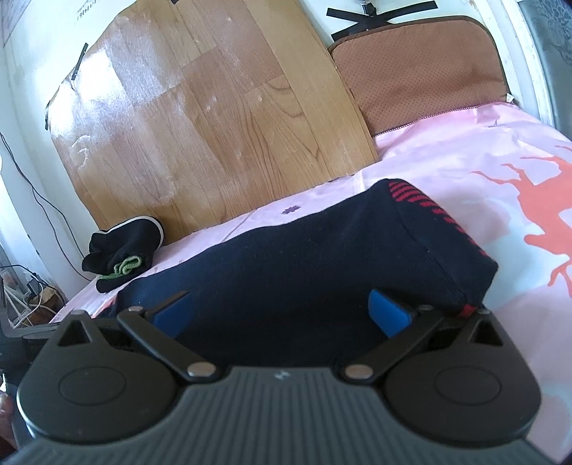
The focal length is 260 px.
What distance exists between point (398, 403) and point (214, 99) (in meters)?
0.56

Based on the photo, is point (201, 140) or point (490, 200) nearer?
point (490, 200)

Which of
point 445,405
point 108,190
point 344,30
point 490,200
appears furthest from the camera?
point 108,190

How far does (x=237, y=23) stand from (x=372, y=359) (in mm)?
566

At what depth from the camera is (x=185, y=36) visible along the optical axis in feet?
1.39

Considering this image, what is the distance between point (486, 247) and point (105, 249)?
0.70 metres

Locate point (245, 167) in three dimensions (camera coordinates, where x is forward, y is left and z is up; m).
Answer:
(0.545, 0.068, 0.131)

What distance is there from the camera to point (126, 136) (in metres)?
0.55

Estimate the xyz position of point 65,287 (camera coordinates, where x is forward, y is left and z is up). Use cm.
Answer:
(66.7, 71.5, -19.1)

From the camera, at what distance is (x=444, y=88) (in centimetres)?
37.6

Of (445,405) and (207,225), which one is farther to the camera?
(207,225)

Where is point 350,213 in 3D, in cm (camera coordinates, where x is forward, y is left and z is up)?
(17.3, -4.8, 1.1)

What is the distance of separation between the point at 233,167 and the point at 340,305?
466 millimetres

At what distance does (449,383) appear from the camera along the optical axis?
0.04 m

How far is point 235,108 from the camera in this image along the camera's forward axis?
490 mm

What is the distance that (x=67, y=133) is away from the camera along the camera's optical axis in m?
0.57

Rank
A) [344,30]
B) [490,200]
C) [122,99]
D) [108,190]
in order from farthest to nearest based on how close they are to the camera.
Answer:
[108,190] → [122,99] → [344,30] → [490,200]

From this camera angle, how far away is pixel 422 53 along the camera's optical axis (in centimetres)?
35.8

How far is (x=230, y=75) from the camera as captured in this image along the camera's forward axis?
460 millimetres

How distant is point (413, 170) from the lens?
34.1 centimetres

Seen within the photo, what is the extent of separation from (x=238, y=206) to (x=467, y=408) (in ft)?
1.88

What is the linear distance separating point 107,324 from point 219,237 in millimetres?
427

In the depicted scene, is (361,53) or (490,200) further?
(361,53)
